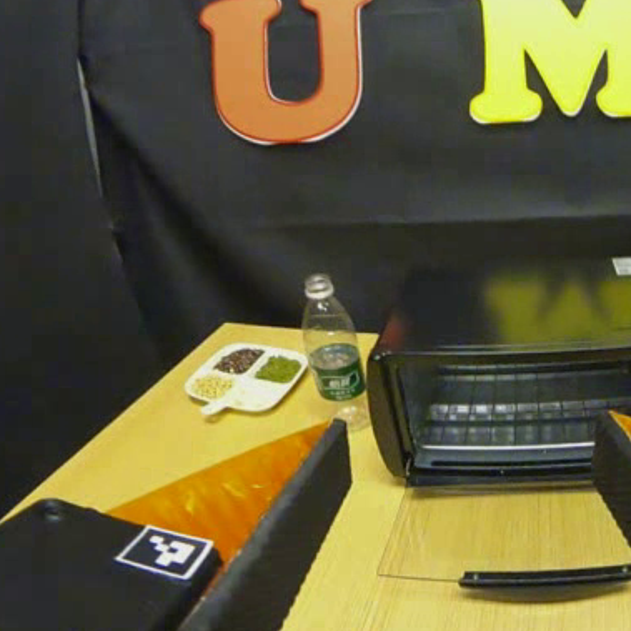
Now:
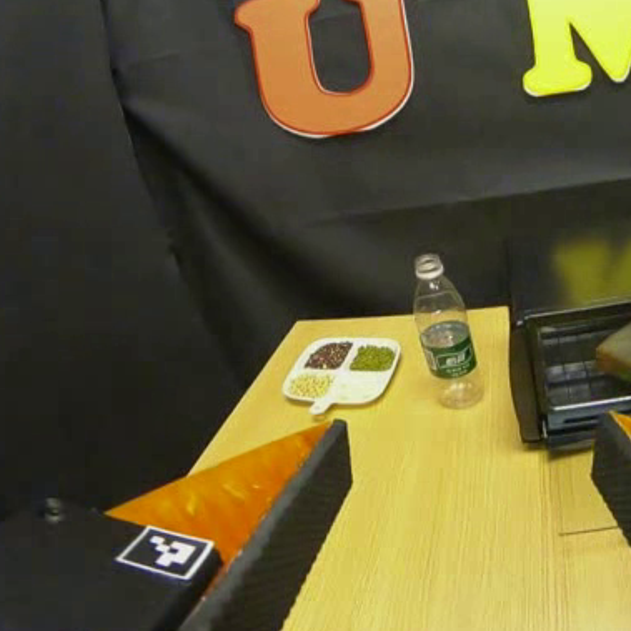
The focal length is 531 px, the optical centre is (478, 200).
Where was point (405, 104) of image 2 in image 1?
[350, 119]
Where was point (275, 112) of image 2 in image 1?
[226, 115]
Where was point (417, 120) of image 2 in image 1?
[361, 136]
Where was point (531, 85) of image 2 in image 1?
[478, 112]
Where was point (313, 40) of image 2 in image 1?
[270, 47]
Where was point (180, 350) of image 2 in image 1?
[114, 337]
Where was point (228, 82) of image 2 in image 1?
[186, 81]
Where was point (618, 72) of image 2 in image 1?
[570, 105]
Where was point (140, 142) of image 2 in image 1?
[100, 130]
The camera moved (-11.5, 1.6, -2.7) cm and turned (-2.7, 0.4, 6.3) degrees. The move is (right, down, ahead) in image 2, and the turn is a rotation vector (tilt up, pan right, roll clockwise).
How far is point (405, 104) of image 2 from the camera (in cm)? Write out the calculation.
In image 1: (350, 119)
Lens distortion: too large to triangulate
Depth by eye ≈ 88.3 cm
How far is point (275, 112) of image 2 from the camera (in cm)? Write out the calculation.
In image 1: (226, 115)
Lens distortion: too large to triangulate
Depth by eye ≈ 87.9 cm
